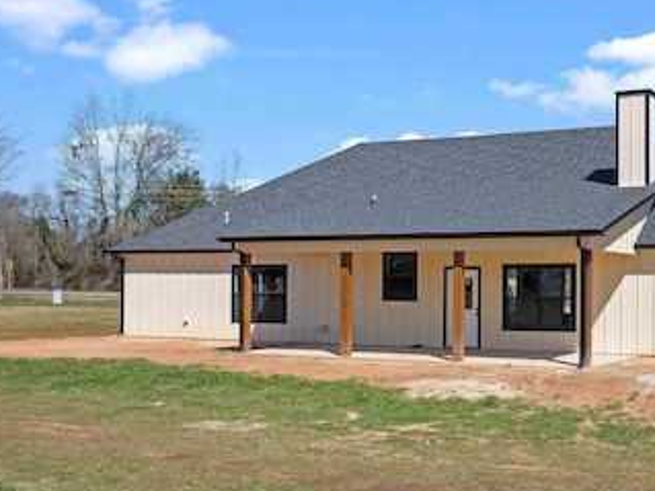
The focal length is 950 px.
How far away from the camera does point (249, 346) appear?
21.7 metres

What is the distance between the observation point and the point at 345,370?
17748mm

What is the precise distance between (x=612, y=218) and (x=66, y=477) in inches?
471

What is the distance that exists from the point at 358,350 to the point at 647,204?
7183mm

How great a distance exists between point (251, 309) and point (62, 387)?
21.1 ft

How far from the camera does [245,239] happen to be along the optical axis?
841 inches

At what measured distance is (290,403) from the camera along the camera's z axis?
14.3 metres

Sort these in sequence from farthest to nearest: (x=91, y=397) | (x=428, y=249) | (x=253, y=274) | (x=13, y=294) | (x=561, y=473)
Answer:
(x=13, y=294) > (x=253, y=274) > (x=428, y=249) > (x=91, y=397) > (x=561, y=473)

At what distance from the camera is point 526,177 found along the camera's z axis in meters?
22.2

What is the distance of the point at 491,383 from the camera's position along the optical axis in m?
15.3

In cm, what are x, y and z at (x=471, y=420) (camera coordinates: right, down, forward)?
(193, 236, 1260)

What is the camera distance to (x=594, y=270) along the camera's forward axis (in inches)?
761

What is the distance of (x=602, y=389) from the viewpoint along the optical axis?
14.5 m

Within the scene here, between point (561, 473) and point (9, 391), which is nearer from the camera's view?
point (561, 473)

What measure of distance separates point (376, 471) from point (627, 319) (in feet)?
39.6

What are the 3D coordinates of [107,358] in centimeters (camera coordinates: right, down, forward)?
(-449, 235, 2017)

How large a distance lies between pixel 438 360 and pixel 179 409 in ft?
21.3

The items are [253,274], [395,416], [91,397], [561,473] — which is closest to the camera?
[561,473]

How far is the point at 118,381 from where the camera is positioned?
1720 centimetres

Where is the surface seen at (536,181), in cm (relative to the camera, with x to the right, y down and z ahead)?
(483, -148, 2170)

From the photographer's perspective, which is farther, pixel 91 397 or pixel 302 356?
pixel 302 356

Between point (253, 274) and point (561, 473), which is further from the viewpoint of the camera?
point (253, 274)

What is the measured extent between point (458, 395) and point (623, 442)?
387cm
